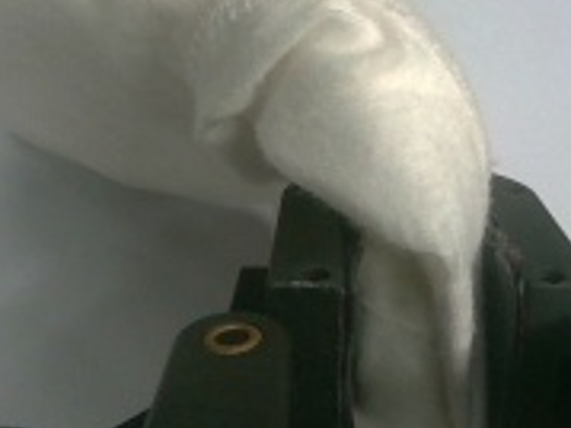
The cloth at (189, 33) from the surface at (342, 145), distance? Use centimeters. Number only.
3.2
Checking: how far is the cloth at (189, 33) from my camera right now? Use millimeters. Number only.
103
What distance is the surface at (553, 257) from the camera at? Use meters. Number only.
0.082
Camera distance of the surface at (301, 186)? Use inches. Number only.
3.8
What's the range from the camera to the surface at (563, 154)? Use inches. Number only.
11.7
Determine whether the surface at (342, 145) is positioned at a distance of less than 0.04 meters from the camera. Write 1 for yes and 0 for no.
0
